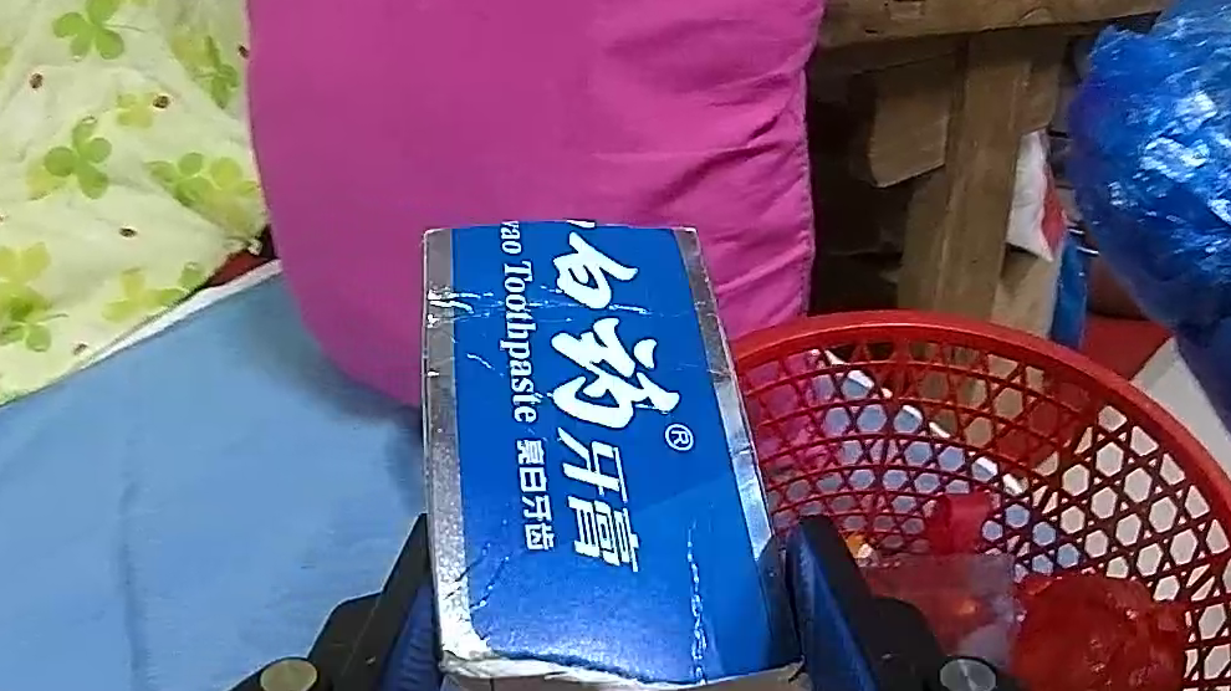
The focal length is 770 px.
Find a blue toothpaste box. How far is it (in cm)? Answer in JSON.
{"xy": [594, 501], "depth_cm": 10.9}
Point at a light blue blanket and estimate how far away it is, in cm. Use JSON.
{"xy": [132, 535], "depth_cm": 41.3}
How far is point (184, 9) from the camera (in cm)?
69.6
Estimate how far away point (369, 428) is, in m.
0.470
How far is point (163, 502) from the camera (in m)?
0.437
